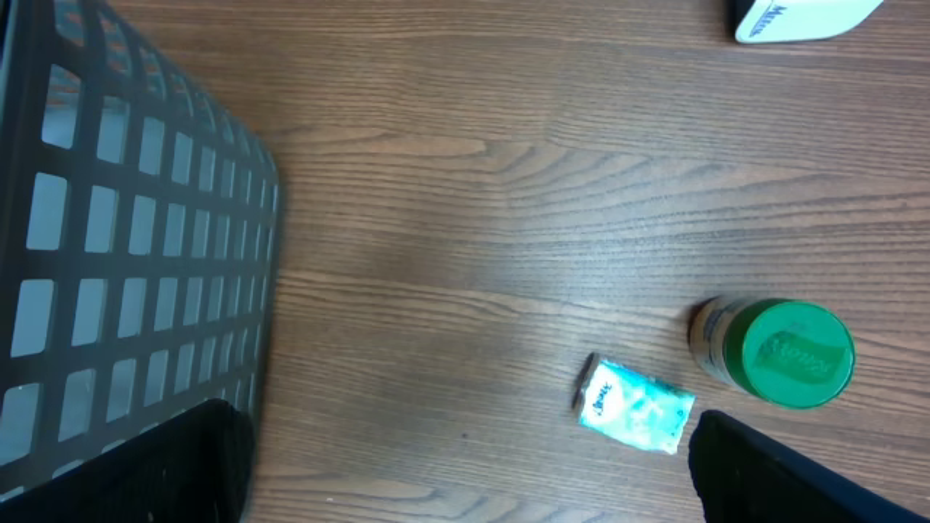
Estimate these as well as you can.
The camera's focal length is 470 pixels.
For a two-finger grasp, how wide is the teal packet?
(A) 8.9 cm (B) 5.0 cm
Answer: (B)
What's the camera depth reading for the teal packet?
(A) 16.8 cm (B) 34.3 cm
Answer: (B)
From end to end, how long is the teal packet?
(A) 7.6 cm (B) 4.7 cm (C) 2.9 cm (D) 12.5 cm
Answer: (A)
